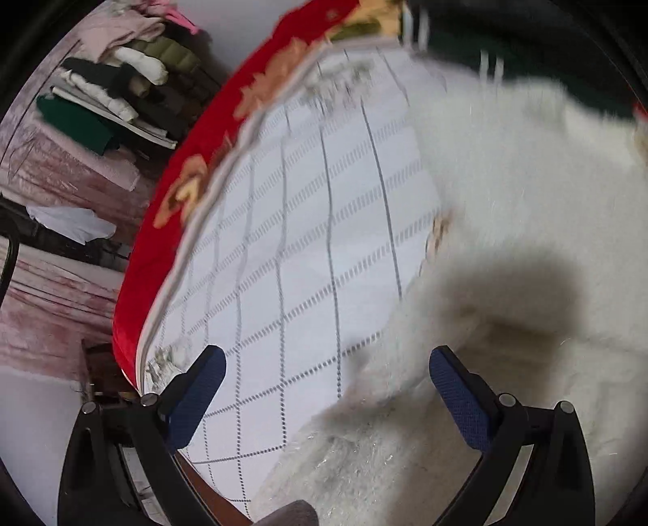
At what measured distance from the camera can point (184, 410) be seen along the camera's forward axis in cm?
6.3

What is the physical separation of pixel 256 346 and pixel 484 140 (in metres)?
0.254

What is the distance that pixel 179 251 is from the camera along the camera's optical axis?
0.292m

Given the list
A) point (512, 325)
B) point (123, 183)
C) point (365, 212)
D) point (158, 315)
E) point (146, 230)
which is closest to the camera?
point (512, 325)

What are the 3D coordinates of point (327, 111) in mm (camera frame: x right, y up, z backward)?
(1, 184, -243)

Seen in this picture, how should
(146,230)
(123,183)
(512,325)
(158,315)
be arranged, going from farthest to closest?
(123,183), (146,230), (158,315), (512,325)

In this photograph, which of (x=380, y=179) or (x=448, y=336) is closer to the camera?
(x=448, y=336)

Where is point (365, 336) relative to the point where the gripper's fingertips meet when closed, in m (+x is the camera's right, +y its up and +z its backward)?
(0.026, -0.008, -0.028)

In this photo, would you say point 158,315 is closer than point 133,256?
Yes

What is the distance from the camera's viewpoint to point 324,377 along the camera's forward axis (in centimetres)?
16.1

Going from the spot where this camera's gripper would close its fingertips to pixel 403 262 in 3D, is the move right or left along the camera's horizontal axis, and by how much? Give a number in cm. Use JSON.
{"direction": "right", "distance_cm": 5.2}

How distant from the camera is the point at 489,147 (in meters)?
0.150

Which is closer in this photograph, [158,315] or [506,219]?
[506,219]

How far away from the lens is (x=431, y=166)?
0.169m

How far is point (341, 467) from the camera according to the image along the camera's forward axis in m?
0.134

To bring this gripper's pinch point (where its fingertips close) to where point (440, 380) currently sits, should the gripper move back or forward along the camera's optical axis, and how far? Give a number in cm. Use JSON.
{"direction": "back", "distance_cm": 3.6}

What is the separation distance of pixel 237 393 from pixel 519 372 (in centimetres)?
21.2

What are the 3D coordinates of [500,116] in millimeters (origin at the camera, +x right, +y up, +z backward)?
(157, 140, -150)

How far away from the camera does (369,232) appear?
6.98 inches

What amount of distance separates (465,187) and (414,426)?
6.51 inches

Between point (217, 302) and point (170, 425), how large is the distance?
18.6 cm

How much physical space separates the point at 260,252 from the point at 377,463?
0.642ft

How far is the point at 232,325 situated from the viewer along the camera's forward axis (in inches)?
8.23

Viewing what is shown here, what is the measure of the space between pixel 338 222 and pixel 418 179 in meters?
0.072

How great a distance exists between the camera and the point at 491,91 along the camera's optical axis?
159 mm

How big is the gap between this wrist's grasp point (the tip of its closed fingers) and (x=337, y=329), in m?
0.038

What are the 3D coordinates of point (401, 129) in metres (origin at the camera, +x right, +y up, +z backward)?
(0.068, 0.128, -0.191)
